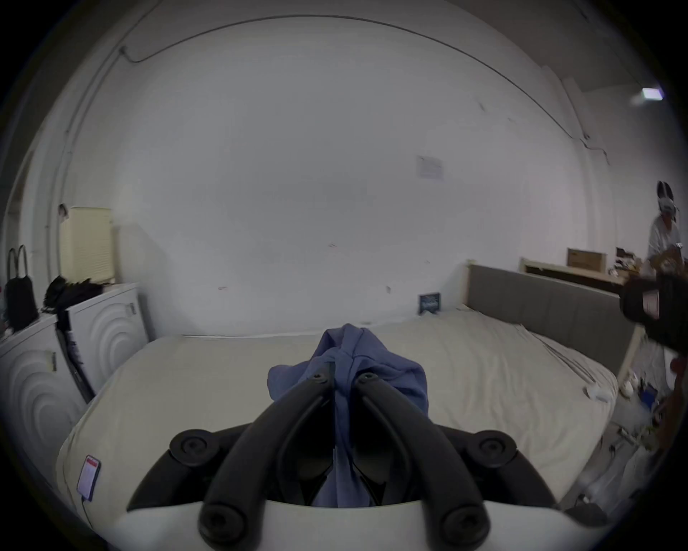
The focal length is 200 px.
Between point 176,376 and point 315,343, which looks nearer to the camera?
point 176,376

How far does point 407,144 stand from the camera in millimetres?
1113

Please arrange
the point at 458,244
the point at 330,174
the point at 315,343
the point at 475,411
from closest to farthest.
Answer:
1. the point at 475,411
2. the point at 315,343
3. the point at 330,174
4. the point at 458,244

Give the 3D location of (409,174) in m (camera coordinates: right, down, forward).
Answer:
(0.410, -0.644, 1.149)

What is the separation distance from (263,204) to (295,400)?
112.0 centimetres

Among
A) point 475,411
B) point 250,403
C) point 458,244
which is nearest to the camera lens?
point 475,411

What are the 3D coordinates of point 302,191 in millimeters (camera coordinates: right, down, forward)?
(-229, -468, 1045)

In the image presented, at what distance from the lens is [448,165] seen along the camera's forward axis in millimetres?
1182

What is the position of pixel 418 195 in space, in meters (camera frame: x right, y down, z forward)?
(0.473, -0.516, 1.183)

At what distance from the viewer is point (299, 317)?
115.0 centimetres

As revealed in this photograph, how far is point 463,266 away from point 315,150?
1.23 m

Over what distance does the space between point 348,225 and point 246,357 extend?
856 millimetres

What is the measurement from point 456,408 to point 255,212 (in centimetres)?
122.7

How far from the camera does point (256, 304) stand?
108.4 cm

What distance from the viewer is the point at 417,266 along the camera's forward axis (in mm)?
1253

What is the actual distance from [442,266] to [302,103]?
1.42m

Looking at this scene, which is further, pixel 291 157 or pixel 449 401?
pixel 291 157

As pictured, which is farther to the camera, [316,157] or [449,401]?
[316,157]

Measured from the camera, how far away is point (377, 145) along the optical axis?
108.2 cm

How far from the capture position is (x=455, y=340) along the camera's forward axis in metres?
0.84

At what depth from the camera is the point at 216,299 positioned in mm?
1027

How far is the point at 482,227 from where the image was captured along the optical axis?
1310mm

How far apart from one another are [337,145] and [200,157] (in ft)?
2.73
